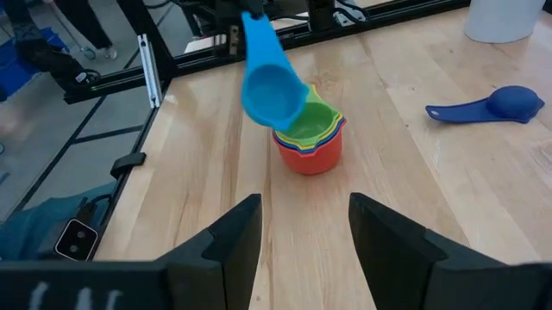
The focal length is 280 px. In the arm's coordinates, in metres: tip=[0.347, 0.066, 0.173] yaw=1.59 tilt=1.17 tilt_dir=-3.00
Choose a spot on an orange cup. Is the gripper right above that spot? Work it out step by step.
Orange cup: at (309, 164)
Going straight down, the gripper lands: below the image
Offset right in the image ~ -0.015 m
Offset up in the image ~ 0.157 m
Image right, in the arm's axes = (cos(yaw), sin(yaw)) = (cos(1.59), sin(1.59)) = (-0.019, 1.000)
Image up, in the arm's axes = (-sin(yaw), cos(yaw)) = (-1.000, -0.019)
Move = offset right * image right + offset up * image up = -0.015 * (-0.019, 1.000) + 0.157 * (-1.000, -0.019) = (-0.157, -0.018) m
Goal = tip + move = (0.347, 0.066) + (-0.157, -0.018) = (0.190, 0.048) m
Distance to move = sqrt((-0.157)**2 + (-0.018)**2) = 0.158 m
Lined up (within 0.02 m)? 0.158 >= 0.02, so no
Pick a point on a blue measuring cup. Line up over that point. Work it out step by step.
Blue measuring cup: at (274, 91)
Going straight down, the gripper lands: below the image
Offset right in the image ~ -0.029 m
Offset up in the image ~ 0.178 m
Image right, in the arm's axes = (cos(yaw), sin(yaw)) = (cos(1.59), sin(1.59)) = (-0.019, 1.000)
Image up, in the arm's axes = (-sin(yaw), cos(yaw)) = (-1.000, -0.019)
Move = offset right * image right + offset up * image up = -0.029 * (-0.019, 1.000) + 0.178 * (-1.000, -0.019) = (-0.177, -0.032) m
Goal = tip + move = (0.347, 0.066) + (-0.177, -0.032) = (0.170, 0.034) m
Distance to move = sqrt((-0.177)**2 + (-0.032)**2) = 0.180 m
Lined up before the move (within 0.02 m)? 0.180 >= 0.02, so no
